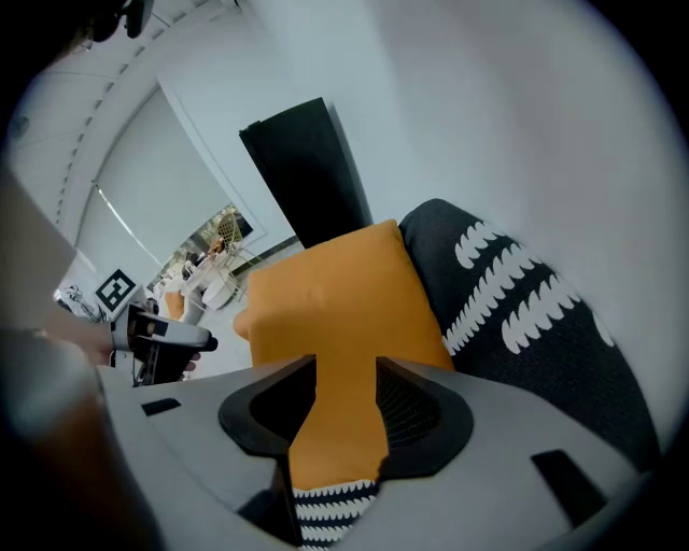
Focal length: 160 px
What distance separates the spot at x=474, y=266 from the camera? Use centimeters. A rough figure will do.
20 cm
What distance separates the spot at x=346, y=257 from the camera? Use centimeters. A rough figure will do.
30 cm
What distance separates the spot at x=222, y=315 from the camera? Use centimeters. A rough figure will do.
150 cm
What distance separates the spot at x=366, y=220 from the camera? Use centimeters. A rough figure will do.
94 cm
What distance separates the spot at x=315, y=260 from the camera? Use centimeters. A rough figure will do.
31 cm
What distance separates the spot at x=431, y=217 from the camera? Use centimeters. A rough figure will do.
28 cm
